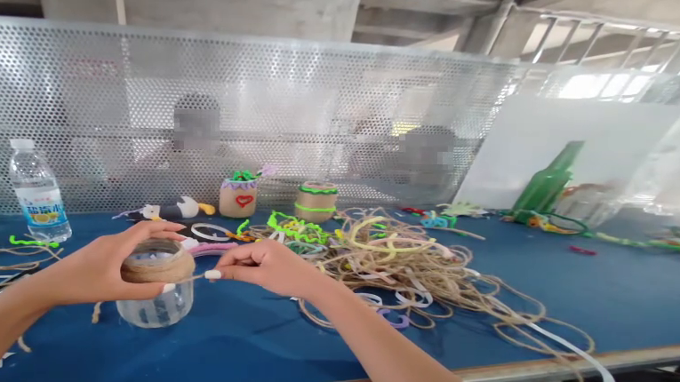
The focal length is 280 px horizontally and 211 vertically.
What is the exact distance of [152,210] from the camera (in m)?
0.562

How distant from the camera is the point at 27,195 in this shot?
12.76 inches

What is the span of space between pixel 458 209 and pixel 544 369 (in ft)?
2.483

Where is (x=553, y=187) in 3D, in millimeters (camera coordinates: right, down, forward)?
(507, 7, 1013)

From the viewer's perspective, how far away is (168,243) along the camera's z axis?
26.3 centimetres

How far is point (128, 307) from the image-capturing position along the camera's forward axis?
0.212 m

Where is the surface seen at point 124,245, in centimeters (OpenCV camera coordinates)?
(-17.4, 5.6, 18.9)

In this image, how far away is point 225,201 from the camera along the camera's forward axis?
25.65 inches

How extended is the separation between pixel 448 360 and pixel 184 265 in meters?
0.294

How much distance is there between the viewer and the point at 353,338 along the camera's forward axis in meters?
0.252

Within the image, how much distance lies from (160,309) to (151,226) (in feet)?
0.373

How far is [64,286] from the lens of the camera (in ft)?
0.468

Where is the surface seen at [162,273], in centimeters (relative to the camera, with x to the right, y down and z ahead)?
(-15.2, 9.5, 21.1)

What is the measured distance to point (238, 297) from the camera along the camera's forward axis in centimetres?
32.1

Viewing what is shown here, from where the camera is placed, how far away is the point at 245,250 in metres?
0.263
